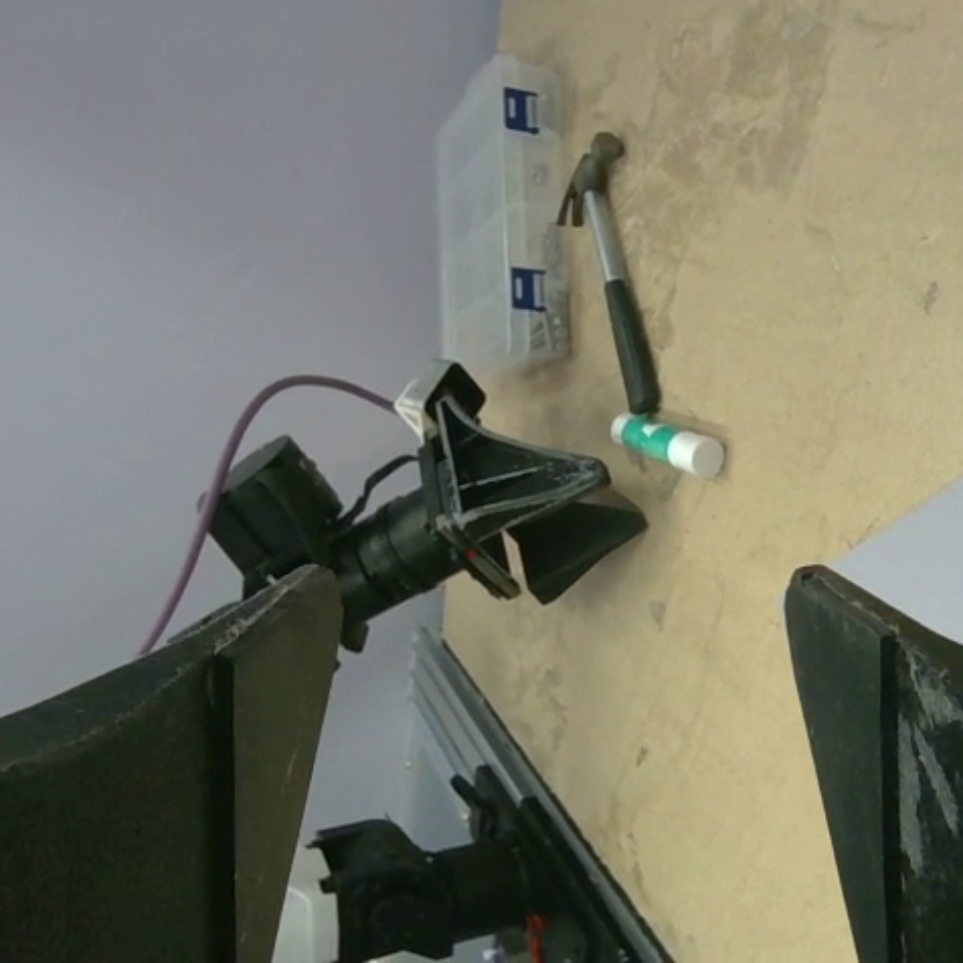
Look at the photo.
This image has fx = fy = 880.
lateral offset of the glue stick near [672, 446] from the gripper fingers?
About 0.052 m to the right, I think.
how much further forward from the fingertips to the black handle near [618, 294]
About 0.344 m.
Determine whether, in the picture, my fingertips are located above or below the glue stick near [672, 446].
The fingertips appear below the glue stick near [672, 446] in the picture.
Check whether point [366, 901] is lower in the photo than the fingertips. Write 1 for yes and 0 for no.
1.
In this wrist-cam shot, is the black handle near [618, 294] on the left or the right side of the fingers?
Easy: right.
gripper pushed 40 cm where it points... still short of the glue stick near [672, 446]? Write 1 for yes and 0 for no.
0
